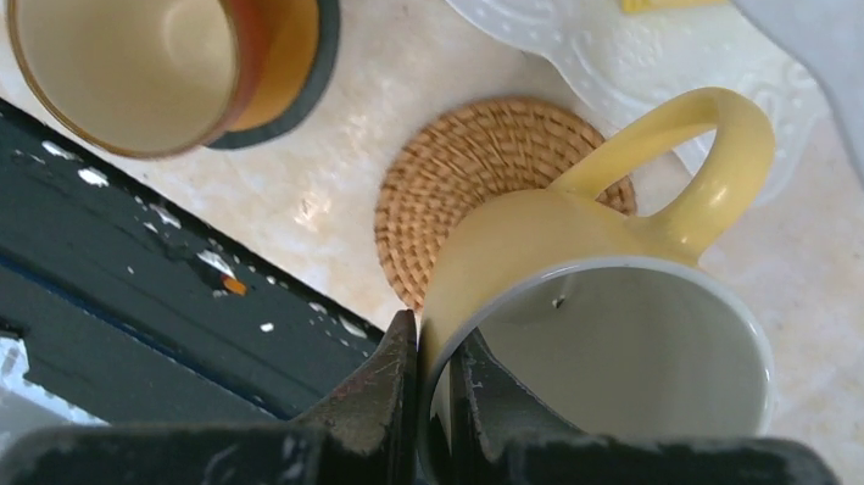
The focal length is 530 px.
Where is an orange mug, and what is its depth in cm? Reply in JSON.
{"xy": [161, 55], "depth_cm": 19.0}
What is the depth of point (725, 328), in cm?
12.0
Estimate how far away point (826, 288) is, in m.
0.229
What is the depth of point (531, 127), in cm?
20.3
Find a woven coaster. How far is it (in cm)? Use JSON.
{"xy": [494, 150], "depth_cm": 20.5}
